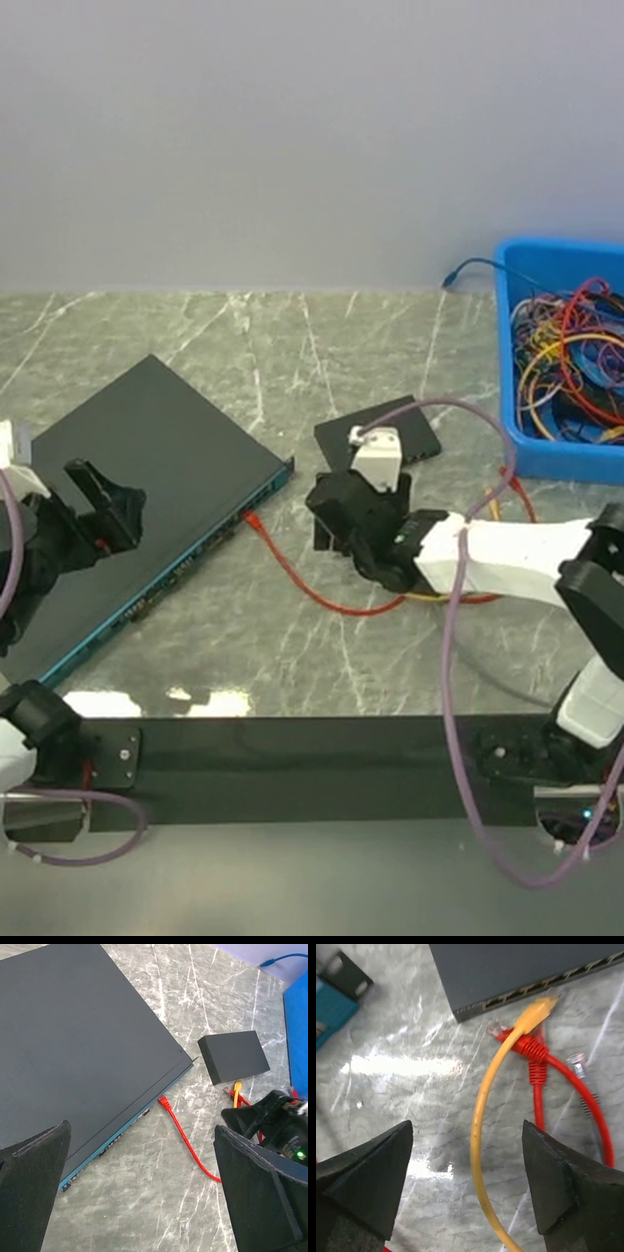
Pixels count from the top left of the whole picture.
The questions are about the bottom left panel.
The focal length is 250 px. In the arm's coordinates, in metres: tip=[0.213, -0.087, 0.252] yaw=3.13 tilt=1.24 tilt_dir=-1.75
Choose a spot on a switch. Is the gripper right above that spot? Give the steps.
Switch: pixel (44, 1053)
Spot straight below the gripper: (76, 1157)
Gap right in the image ≈ -0.057 m
Gap up in the image ≈ 0.133 m
Image right, in the arm's axes = (cos(yaw), sin(yaw)) = (cos(3.13), sin(3.13)) = (-1.000, 0.012)
Image up, in the arm's axes = (-sin(yaw), cos(yaw)) = (-0.012, -1.000)
Move = gap right * image right + gap up * image up = -0.057 * (-1.000, 0.012) + 0.133 * (-0.012, -1.000) = (0.055, -0.134) m
Target = tip + move = (0.213, -0.087) + (0.055, -0.134) = (0.268, -0.221) m
Distance to move = sqrt(0.055^2 + (-0.134)^2) = 0.145 m
Lined up (within 0.02 m)? 0.145 >= 0.02, so no
